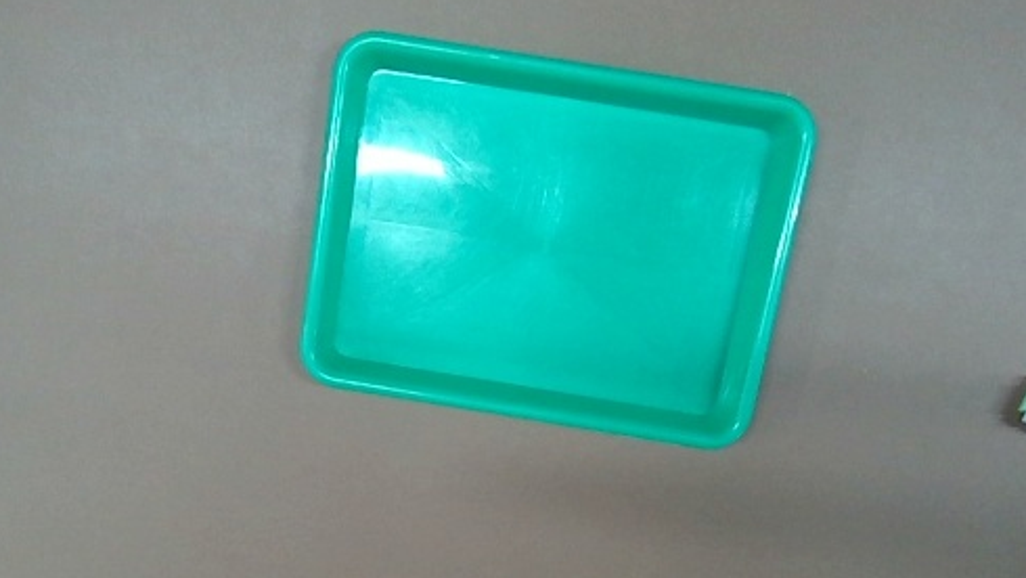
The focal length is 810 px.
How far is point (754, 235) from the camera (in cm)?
59.2
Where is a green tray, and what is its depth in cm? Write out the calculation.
Pixel: (555, 237)
Edge pixels: (320, 203), (781, 277)
Size in pixels = √((781 − 320)² + (277 − 203)²) = 467 px
Physical size ≈ 33.4 cm
Depth = focal length × physical size / size in pixels = 810 × 33.4 / 467 = 57.9 cm
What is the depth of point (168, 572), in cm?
67.4
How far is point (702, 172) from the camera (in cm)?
58.8
